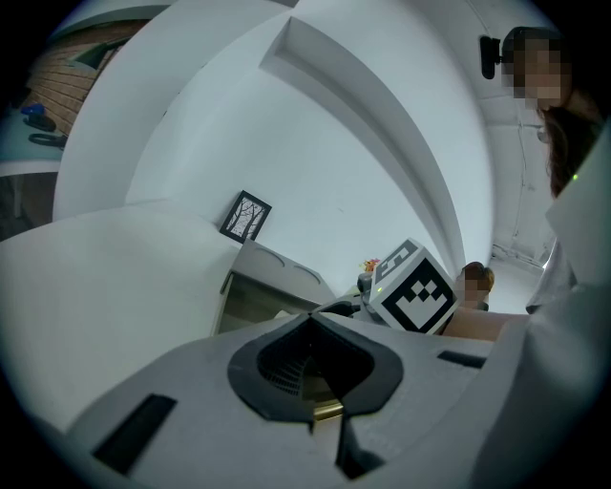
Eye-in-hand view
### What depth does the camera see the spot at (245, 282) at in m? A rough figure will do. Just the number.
0.20

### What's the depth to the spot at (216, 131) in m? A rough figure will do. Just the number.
0.35

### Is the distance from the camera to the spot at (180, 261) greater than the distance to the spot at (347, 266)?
no

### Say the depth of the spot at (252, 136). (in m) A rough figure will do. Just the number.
0.39

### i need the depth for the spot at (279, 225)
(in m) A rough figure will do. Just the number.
0.51

